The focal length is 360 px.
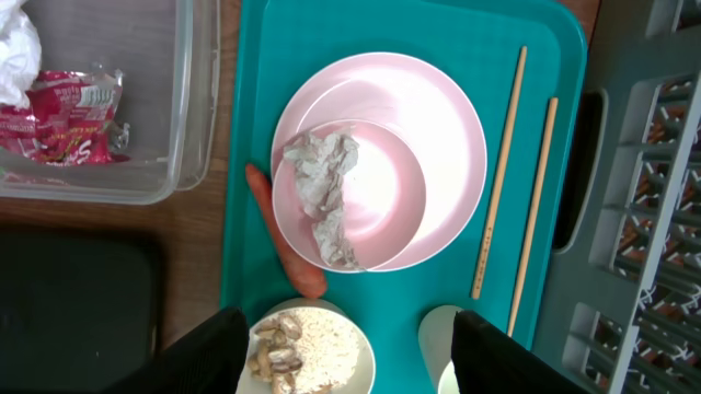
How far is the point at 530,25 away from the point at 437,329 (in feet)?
0.94

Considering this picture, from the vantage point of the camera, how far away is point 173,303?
1.057 feet

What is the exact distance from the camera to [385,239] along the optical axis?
307mm

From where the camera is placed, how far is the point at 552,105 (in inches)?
12.94

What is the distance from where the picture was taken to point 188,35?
7.75 inches

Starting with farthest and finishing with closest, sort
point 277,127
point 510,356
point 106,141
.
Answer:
point 277,127 → point 106,141 → point 510,356

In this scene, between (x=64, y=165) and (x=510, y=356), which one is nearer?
(x=510, y=356)

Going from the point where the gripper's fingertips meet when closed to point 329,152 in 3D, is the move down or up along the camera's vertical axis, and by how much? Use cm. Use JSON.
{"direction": "up", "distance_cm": 6.8}

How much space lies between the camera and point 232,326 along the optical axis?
85 mm

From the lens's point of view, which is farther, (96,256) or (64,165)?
(96,256)

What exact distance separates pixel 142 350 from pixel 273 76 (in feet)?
0.90

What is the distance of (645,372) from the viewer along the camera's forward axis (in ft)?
1.17

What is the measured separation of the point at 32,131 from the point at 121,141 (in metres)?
0.07

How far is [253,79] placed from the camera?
298 mm

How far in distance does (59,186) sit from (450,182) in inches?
11.45

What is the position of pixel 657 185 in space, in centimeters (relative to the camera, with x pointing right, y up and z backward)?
(23.1, 1.0, -26.5)

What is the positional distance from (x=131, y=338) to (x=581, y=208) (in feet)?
1.39

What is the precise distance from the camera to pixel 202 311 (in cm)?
32.7

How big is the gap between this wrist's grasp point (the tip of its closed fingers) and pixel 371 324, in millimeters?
265

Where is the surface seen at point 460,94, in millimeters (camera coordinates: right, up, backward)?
(91, 87, -298)

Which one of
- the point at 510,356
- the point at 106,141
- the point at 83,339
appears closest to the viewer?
the point at 510,356

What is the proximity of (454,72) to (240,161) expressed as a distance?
8.02 inches

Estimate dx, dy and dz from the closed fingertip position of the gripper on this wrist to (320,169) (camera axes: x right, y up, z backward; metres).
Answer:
(-0.022, 0.055, -0.169)

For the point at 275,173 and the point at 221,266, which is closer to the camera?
the point at 275,173

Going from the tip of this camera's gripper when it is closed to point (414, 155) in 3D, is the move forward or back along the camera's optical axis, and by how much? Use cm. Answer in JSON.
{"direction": "forward", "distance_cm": 17.8}

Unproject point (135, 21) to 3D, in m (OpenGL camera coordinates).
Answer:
(-0.174, 0.143, -0.284)

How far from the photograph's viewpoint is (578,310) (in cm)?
31.0
